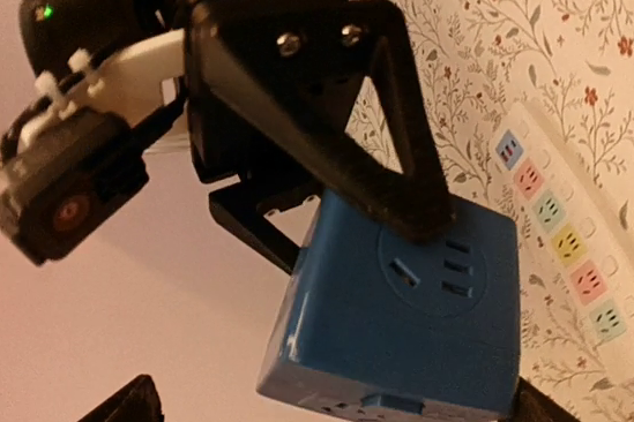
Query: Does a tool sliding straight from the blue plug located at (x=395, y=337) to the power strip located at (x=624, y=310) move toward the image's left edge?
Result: no
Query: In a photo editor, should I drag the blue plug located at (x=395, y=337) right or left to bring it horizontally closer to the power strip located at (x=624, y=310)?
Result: right
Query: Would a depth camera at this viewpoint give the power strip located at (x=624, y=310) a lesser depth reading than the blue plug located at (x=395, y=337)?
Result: no
